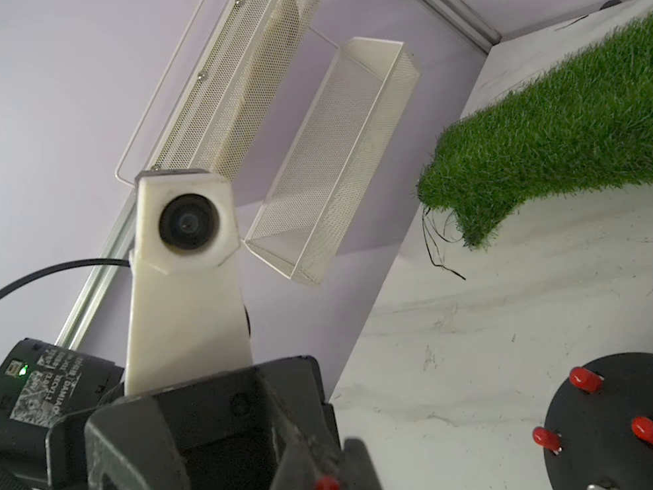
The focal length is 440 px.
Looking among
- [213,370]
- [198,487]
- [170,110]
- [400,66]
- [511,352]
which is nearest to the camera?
[198,487]

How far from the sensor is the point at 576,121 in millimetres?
429

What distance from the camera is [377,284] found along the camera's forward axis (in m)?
0.80

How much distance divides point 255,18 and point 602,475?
0.59 m

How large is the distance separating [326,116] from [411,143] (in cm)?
18.4

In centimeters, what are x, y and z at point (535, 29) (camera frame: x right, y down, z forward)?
(32.6, -31.6, 68.0)

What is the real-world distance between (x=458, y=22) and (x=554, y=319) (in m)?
0.51

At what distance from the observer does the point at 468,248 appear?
1.944 ft

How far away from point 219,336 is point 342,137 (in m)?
0.48

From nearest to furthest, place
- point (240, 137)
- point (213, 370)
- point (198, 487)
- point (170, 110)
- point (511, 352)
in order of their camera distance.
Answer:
1. point (198, 487)
2. point (213, 370)
3. point (511, 352)
4. point (240, 137)
5. point (170, 110)

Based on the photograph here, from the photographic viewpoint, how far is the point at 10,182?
592 millimetres

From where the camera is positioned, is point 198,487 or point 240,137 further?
point 240,137

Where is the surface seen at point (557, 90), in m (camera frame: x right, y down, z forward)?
(0.268, -0.168, 0.510)

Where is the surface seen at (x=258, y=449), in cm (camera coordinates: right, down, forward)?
(-2.5, 6.9, 16.8)

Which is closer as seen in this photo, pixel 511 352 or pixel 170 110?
pixel 511 352

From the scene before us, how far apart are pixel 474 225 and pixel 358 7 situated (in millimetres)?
380

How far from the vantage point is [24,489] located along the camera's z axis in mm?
211

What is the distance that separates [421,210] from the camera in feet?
2.40

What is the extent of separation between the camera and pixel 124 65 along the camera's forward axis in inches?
23.83

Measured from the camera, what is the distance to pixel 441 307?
23.37 inches

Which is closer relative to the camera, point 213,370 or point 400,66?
point 213,370

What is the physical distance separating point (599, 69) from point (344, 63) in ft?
1.09

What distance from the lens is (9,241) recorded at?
0.60 metres
